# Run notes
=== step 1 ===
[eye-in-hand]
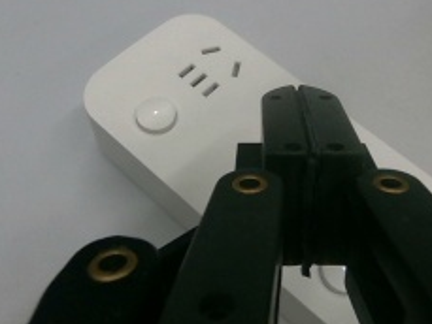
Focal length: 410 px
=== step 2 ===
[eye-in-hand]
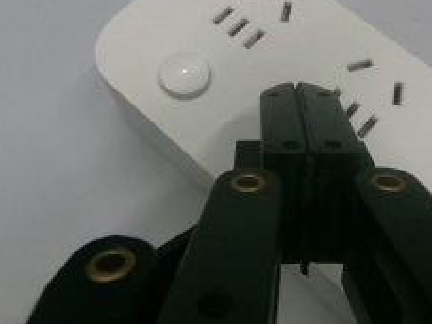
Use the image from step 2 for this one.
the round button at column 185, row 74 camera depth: 116 millimetres
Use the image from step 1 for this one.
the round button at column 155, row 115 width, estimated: 15 millimetres
